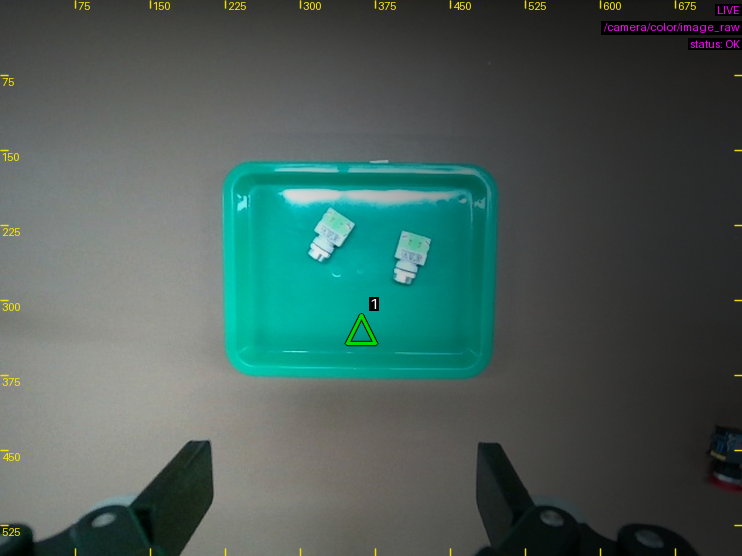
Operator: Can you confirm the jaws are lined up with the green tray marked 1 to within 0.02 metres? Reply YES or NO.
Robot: NO
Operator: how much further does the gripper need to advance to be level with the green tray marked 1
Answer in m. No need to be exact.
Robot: 0.42 metres more.
